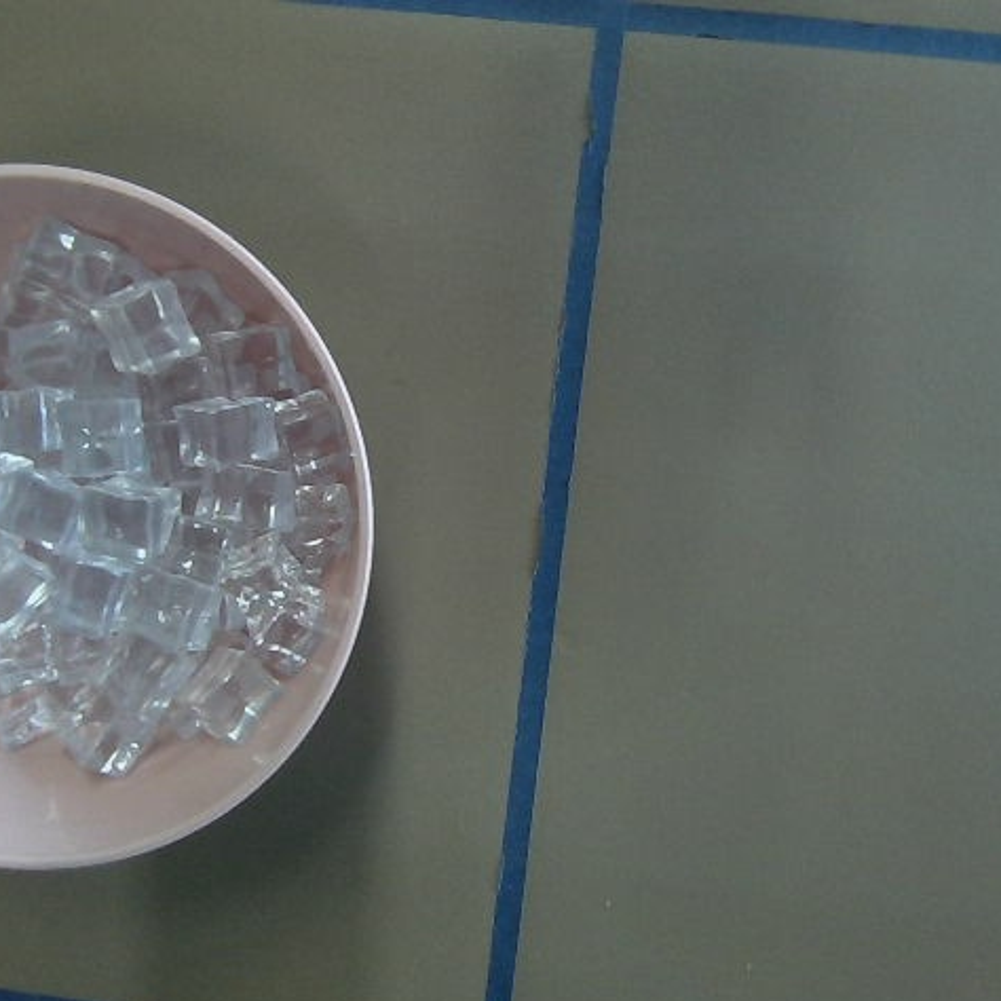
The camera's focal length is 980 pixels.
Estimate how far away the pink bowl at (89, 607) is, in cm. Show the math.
Physical size ≈ 19.6 cm
Edges: (89, 174), (89, 862)
Size in the image = 862 - 174 = 688 px
Distance from the camera = focal length * physical size / size in the image = 980 * 19.6 / 688 = 27.9 cm
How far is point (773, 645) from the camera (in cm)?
36.1
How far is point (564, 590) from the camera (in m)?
0.364
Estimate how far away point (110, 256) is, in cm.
30.7
